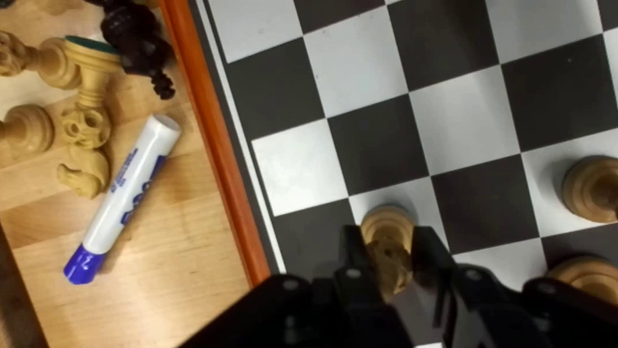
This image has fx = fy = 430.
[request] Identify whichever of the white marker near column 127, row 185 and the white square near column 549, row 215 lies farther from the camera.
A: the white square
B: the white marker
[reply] B
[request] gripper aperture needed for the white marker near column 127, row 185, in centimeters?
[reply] 1.7 centimeters.
